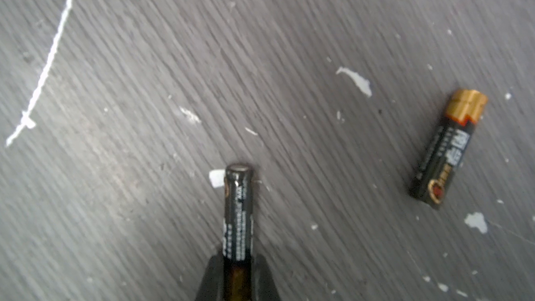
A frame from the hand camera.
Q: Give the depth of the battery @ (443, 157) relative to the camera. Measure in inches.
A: 3.9 inches
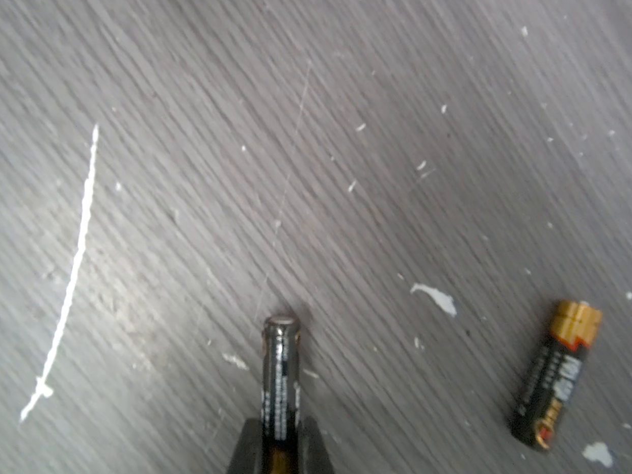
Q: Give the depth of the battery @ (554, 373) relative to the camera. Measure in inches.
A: 4.0 inches
